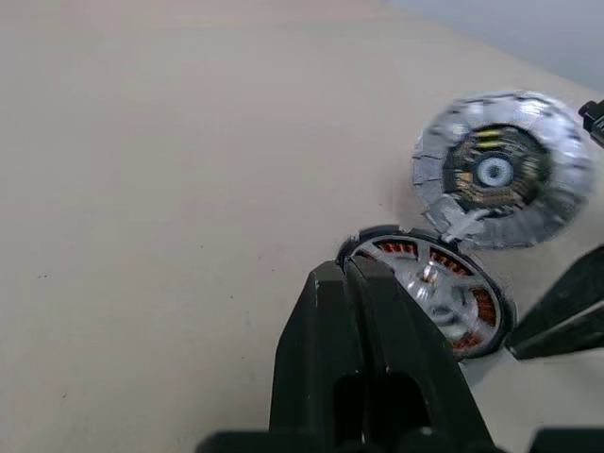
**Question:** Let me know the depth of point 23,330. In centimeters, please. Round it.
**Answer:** I'd estimate 14cm.

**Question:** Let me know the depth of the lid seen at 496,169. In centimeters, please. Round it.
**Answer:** I'd estimate 17cm.

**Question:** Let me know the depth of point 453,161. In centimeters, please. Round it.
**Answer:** I'd estimate 18cm.

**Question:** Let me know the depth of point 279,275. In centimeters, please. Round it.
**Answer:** I'd estimate 19cm.

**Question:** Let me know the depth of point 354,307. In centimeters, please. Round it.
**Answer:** I'd estimate 8cm.

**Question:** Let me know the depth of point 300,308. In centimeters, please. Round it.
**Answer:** I'd estimate 8cm.

